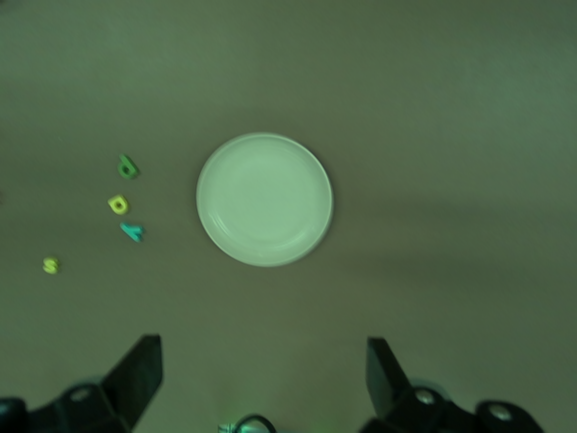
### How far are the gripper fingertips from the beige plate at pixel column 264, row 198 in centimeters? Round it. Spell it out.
Thirty-eight centimetres

